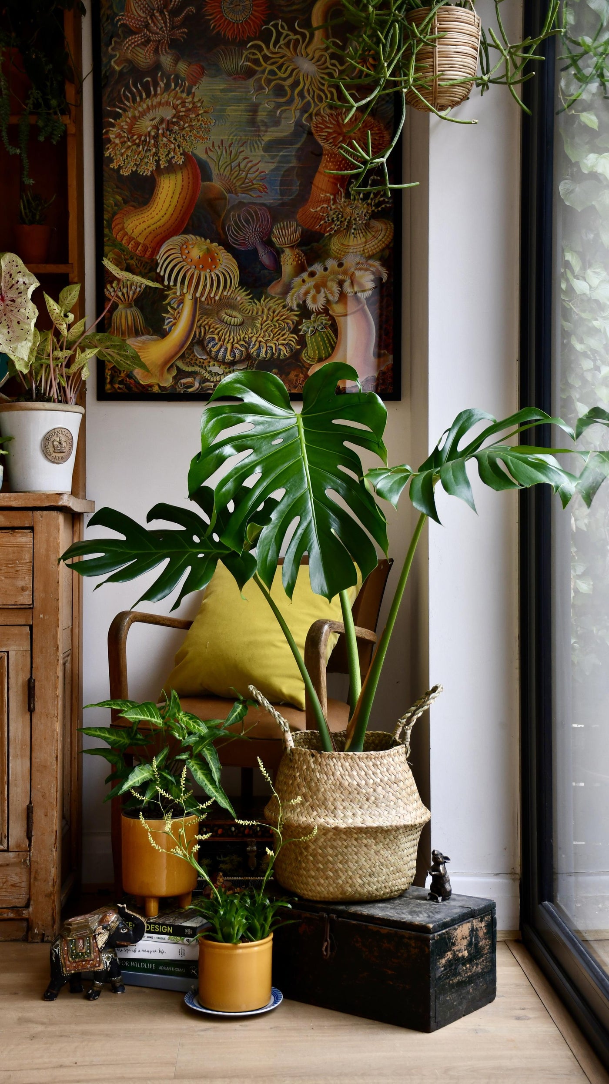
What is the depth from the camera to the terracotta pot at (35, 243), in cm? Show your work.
Opposite edges: (32, 224), (32, 263)
Real size across the view ~ 11.1 cm
Size in pixels = 263 - 224 = 39 px
Focal length ~ 890 px
Distance = focal length * real size / size in pixels = 890 * 11.1 / 39 = 253.3 cm
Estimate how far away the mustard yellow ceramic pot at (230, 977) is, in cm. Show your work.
Opposite edges: (241, 942), (241, 1011)
Real size across the view ~ 12.9 cm
Size in pixels = 1011 - 942 = 69 px
Distance = focal length * real size / size in pixels = 890 * 12.9 / 69 = 166.4 cm
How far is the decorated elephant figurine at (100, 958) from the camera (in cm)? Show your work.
Opposite edges: (53, 940), (140, 939)
Real size across the view ~ 17.1 cm
Size in pixels = sqrt((140 - 53)**2 + (940 - 939)**2) = 87 px
Distance = focal length * real size / size in pixels = 890 * 17.1 / 87 = 174.9 cm
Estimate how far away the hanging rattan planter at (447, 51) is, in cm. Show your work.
Opposite edges: (442, 6), (442, 111)
Real size across the view ~ 22.1 cm
Size in pixels = 111 - 6 = 105 px
Distance = focal length * real size / size in pixels = 890 * 22.1 / 105 = 187.3 cm
